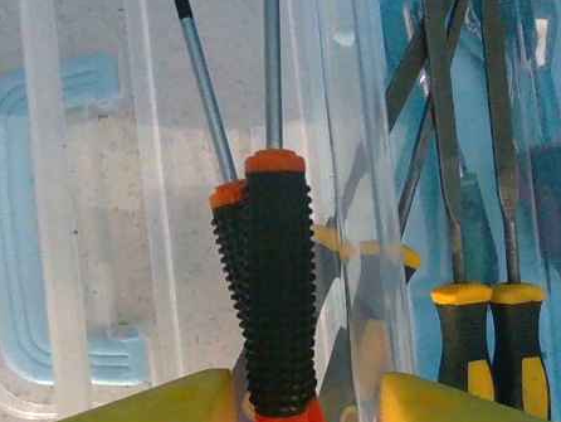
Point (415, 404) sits 0.07 meters from the camera.
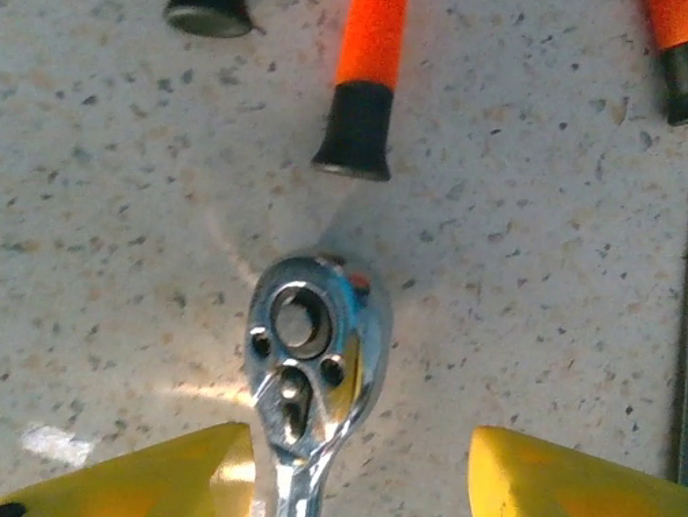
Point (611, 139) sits 0.12 meters from the camera.
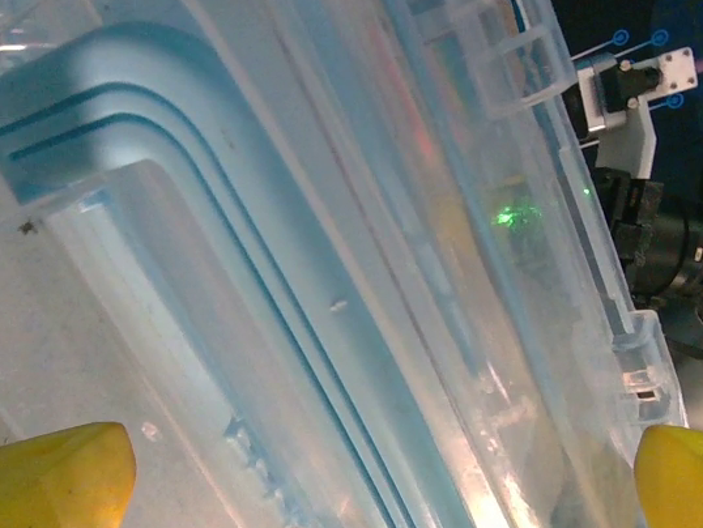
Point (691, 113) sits 0.56 meters from the camera.
